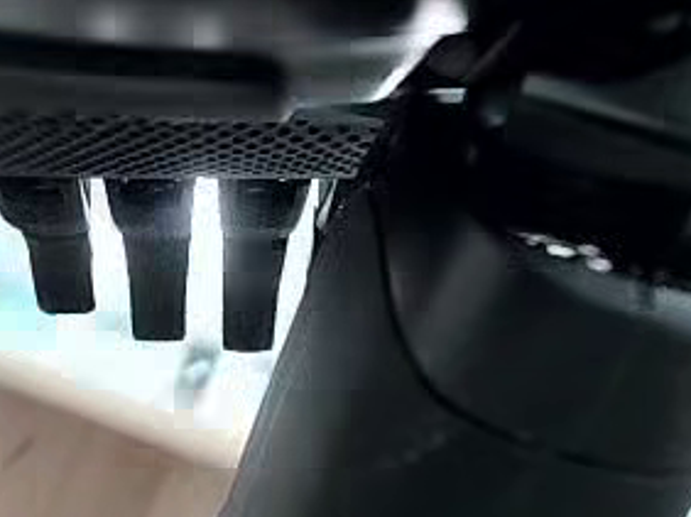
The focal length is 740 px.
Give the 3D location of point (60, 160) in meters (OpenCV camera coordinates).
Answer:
(-0.035, -0.012, 0.087)

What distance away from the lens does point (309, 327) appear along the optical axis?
7.2cm

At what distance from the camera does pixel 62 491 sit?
0.468 meters

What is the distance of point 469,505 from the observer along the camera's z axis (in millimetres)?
64

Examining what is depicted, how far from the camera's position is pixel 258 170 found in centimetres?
9.0

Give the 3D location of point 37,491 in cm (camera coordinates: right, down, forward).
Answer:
(-19.5, 14.9, 44.2)

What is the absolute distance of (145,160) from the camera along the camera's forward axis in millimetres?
88

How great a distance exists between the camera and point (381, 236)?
65 millimetres

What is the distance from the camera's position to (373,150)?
73mm

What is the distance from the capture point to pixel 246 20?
58mm

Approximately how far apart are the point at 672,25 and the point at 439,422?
0.111ft

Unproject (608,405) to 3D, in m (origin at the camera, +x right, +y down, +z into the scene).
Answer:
(0.019, 0.011, 0.059)

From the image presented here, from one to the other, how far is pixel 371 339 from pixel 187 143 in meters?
0.033

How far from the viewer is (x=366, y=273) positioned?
2.59 inches
